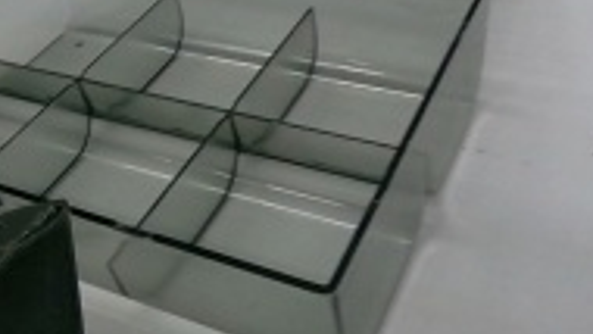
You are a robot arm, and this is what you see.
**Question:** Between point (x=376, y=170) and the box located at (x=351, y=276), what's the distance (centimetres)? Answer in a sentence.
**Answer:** distance from point (x=376, y=170) to the box located at (x=351, y=276) is roughly 6.4 centimetres

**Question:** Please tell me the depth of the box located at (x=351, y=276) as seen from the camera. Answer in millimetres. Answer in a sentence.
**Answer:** The depth of the box located at (x=351, y=276) is 138 millimetres.

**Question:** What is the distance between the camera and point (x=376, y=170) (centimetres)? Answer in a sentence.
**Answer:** The z-distance from the camera to point (x=376, y=170) is 19.7 centimetres.

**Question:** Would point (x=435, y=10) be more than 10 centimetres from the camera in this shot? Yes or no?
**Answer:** Yes

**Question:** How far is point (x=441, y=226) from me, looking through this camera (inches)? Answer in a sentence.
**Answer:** Point (x=441, y=226) lies at roughly 7.7 inches from the camera.

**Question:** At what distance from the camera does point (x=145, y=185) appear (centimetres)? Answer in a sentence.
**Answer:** Point (x=145, y=185) lies at roughly 22.0 centimetres from the camera.

